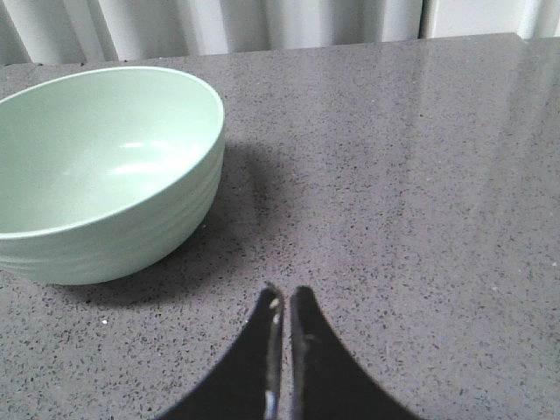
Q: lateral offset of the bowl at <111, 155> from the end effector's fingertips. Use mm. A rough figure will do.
left: 151
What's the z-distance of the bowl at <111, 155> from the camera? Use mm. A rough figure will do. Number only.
386
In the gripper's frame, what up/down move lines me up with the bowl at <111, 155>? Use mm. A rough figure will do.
down: 27
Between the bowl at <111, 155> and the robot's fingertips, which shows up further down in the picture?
the robot's fingertips
